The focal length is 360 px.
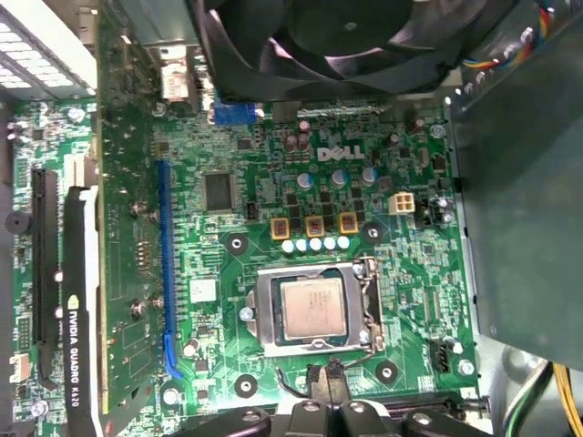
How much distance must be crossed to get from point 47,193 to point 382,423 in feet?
0.622

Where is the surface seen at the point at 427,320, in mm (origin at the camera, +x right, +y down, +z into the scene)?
(74, 53, 196)

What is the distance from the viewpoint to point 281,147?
20.2cm

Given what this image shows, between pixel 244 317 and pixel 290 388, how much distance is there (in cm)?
4.3

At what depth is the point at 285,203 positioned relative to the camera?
7.85 inches

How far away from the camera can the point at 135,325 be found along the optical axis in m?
0.144

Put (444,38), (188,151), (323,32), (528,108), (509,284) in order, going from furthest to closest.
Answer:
(188,151) → (509,284) → (528,108) → (444,38) → (323,32)

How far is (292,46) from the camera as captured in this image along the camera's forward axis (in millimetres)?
141

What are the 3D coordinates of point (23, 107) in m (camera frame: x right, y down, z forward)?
(-0.149, -0.064, 0.198)

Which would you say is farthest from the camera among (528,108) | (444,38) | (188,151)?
(188,151)

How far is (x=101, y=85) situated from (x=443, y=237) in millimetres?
180

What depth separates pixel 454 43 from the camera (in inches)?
5.12

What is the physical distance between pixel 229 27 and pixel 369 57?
0.059 meters

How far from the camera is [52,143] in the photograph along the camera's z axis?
0.196 m

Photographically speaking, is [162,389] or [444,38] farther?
[162,389]

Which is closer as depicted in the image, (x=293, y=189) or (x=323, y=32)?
(x=323, y=32)

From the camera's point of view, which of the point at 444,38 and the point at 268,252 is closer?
the point at 444,38

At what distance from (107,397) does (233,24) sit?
131 millimetres

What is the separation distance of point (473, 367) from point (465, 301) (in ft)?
0.114

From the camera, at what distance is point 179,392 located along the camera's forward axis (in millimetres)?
186

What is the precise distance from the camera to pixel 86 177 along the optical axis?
0.184 metres

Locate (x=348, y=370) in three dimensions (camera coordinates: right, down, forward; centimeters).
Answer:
(3.0, 7.9, 19.1)

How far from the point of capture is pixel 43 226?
0.183m
